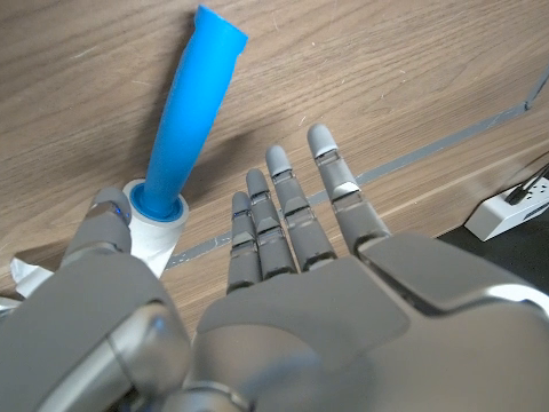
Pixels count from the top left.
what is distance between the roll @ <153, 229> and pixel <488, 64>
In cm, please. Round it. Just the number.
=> 35
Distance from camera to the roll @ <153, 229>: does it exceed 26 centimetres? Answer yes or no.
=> No
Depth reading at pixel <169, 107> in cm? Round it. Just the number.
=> 14
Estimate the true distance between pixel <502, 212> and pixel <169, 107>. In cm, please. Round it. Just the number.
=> 60
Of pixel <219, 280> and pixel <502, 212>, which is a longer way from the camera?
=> pixel <502, 212>
